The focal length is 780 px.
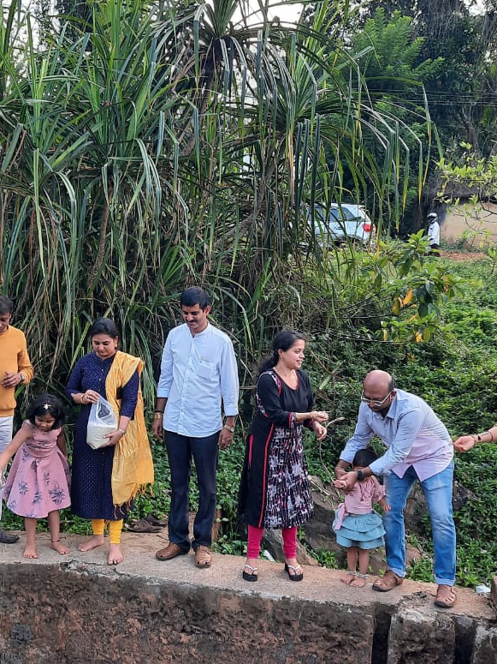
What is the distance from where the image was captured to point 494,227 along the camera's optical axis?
18083 millimetres

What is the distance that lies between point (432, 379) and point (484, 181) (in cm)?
151

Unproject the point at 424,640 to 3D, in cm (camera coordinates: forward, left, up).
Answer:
(344, -77, -135)

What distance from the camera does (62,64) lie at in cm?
484

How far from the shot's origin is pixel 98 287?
459 cm

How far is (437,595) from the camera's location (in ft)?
11.8

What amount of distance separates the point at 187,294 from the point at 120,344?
2.93 ft

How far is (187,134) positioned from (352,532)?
2.58 meters

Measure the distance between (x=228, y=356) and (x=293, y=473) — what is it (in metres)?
0.65

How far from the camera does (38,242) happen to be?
419 centimetres

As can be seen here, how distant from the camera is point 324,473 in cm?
501

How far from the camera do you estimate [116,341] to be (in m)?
3.98

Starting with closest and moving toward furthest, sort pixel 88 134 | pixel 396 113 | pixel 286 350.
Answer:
pixel 286 350 → pixel 88 134 → pixel 396 113

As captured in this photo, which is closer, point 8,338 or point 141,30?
point 8,338

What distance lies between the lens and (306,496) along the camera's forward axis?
3817 millimetres

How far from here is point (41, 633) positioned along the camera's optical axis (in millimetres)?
3756

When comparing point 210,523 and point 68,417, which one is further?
point 68,417

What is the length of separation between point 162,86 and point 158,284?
1.23 meters

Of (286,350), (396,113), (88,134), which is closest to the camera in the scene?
(286,350)

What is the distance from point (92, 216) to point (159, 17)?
137cm

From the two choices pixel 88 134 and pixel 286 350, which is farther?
pixel 88 134

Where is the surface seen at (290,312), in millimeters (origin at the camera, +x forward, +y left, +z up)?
(5173, -272, 129)

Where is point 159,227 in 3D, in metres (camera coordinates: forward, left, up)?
(4.67, 0.54, 0.63)
